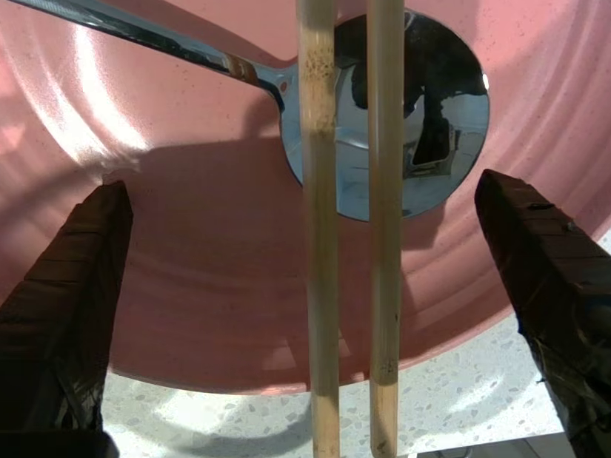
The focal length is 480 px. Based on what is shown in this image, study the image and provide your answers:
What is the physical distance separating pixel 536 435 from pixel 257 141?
160 mm

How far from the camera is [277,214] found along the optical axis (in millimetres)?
135

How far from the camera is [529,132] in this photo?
139 mm

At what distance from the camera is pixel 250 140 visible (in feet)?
0.418

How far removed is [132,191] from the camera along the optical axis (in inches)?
4.92

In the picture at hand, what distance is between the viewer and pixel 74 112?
11.6 centimetres

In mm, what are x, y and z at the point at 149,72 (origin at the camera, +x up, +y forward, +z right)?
(39, 117, -39)

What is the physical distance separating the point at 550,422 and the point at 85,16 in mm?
209

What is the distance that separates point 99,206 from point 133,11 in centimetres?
4.8

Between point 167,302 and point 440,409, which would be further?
point 440,409

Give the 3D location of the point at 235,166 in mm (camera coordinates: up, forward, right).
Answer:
(17, 129, -19)

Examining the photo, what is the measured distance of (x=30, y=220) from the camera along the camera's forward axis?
0.373 ft

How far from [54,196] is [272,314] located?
0.067 metres

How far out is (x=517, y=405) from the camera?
187 millimetres

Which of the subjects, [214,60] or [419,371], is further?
[419,371]

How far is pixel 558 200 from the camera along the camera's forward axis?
134 millimetres

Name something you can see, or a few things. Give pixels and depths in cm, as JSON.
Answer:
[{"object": "pink plate", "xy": [8, 97], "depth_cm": 10.9}, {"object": "spoon", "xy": [416, 128], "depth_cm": 12.7}]
